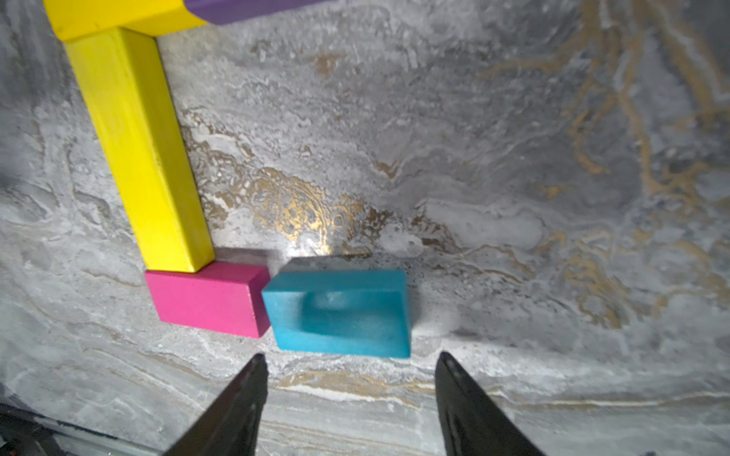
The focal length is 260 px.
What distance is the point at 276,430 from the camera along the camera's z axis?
16.2cm

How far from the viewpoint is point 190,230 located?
116mm

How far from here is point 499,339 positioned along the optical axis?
103mm

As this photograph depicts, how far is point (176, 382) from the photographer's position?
0.174m

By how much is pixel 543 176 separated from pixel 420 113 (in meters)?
0.044

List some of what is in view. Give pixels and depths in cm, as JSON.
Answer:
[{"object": "desk", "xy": [513, 198], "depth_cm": 8.6}, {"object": "teal block", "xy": [339, 312], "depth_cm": 9.9}, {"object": "magenta block", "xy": [205, 297], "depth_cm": 12.0}]

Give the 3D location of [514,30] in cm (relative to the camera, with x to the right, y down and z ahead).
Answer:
(4.6, -5.1, 7.3)

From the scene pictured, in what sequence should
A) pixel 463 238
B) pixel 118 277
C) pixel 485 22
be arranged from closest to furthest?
pixel 485 22
pixel 463 238
pixel 118 277

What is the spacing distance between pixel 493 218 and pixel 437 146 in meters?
0.031

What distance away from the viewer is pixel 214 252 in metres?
0.129

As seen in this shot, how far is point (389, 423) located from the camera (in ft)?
0.446

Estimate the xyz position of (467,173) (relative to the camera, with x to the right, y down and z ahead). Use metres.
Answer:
(0.039, -0.016, 0.088)

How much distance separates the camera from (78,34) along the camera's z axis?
0.093 metres

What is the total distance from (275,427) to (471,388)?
5.62 inches

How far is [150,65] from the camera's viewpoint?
3.94 inches

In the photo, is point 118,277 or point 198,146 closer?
point 198,146

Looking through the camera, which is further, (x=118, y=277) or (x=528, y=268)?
(x=118, y=277)

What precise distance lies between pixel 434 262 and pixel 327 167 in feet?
0.177
